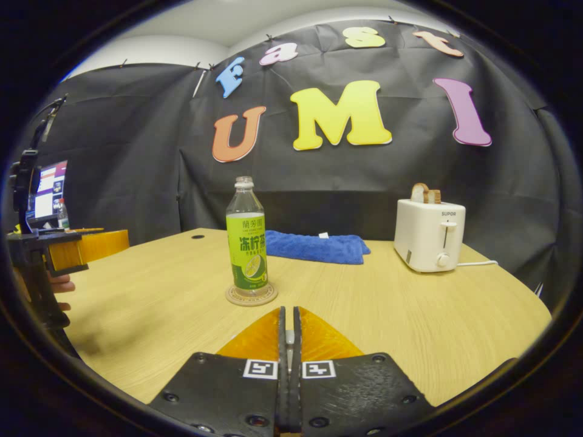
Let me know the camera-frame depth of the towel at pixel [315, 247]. That's 53.2 centimetres.
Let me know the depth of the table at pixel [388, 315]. That's 21.3 centimetres.
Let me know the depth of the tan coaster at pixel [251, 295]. That's 28.5 centimetres.
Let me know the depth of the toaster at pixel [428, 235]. That's 31.5 centimetres.
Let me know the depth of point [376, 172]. That's 55.3 centimetres.
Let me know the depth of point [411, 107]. That's 44.2 centimetres.
